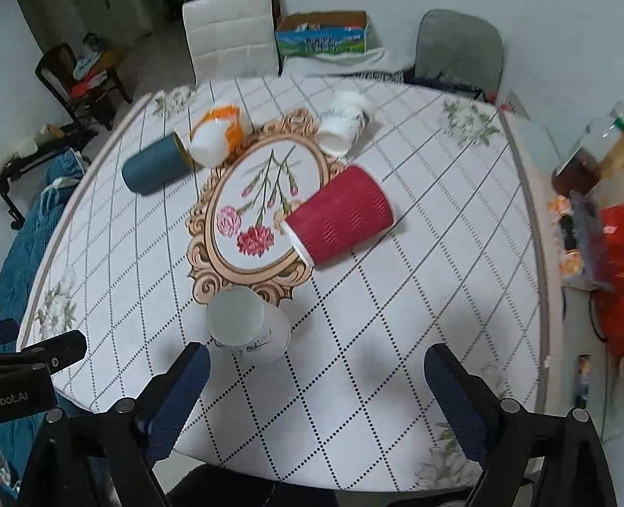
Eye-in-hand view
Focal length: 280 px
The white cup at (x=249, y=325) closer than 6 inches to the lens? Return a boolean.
False

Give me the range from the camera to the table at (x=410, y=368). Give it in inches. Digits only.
11.2

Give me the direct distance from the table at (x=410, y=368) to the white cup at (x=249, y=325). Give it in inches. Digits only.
7.2

